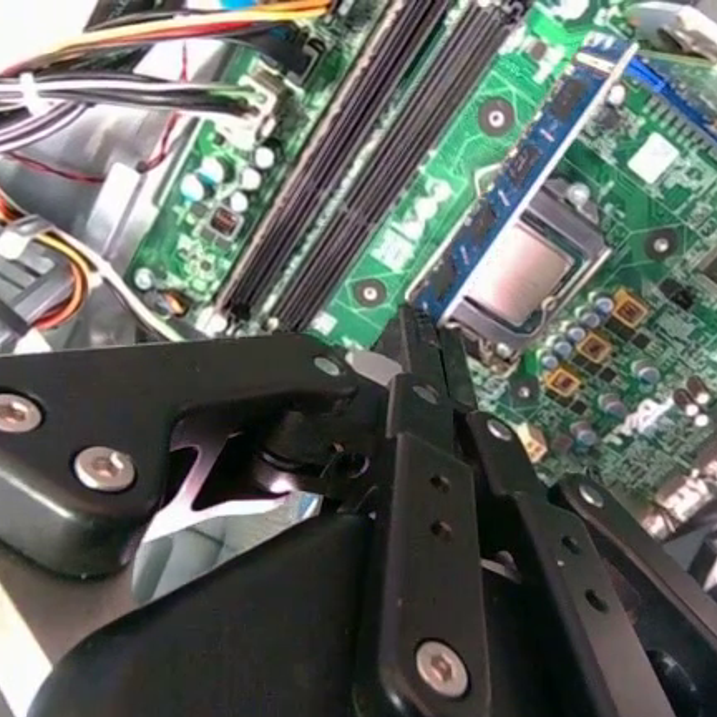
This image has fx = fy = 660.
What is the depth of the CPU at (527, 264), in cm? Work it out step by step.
Actual size ≈ 3.2 cm
Edge pixels: (492, 312), (546, 239)
Apparent size = sqrt((546 - 492)^2 + (312 - 239)^2) = 91 px
Depth = focal length * actual size / apparent size = 660 * 3.2 / 91 = 23.2 cm
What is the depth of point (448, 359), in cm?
15.4
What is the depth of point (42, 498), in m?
0.068
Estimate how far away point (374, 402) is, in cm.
12.7
